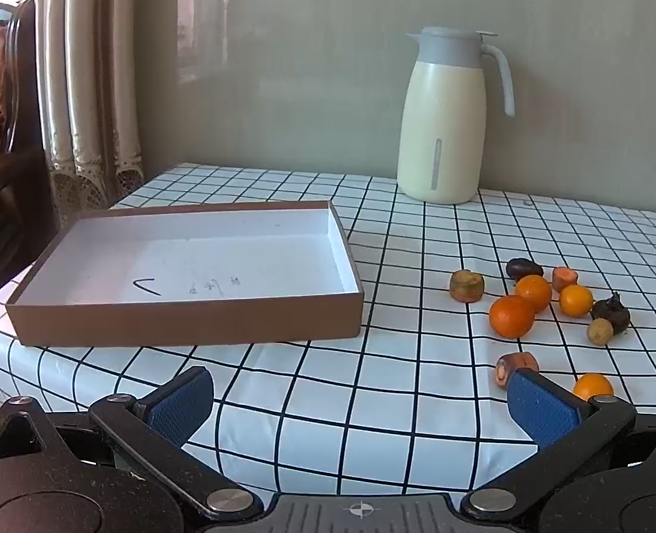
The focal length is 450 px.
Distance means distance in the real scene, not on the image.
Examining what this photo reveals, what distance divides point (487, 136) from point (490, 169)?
0.059 m

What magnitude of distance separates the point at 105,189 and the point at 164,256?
0.389 meters

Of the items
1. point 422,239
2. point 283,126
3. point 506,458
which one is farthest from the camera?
point 283,126

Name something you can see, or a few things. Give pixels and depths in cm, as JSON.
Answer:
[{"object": "empty brown box", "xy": [195, 269], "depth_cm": 47.4}, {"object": "cream thermos jug", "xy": [444, 119], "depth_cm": 60.4}, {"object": "checked tablecloth", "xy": [411, 389], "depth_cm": 33.1}]

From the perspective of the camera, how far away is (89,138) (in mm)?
717

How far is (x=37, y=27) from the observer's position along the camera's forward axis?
629mm

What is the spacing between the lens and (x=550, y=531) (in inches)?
1.95

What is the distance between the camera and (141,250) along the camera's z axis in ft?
1.670

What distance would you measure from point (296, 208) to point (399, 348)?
0.234 m

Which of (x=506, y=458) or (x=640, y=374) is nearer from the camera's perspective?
(x=506, y=458)

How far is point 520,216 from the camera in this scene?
2.085ft

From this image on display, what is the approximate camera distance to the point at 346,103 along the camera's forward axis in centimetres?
74.0

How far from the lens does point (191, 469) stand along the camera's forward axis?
0.230 feet

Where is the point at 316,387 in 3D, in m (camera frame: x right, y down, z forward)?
(-0.009, 0.092, 0.332)

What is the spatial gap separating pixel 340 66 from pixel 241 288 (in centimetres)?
46.4

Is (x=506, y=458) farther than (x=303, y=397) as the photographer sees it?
No

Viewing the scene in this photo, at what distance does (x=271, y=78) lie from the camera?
2.446 ft

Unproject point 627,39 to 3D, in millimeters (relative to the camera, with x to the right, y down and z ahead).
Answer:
(508, -395, 572)
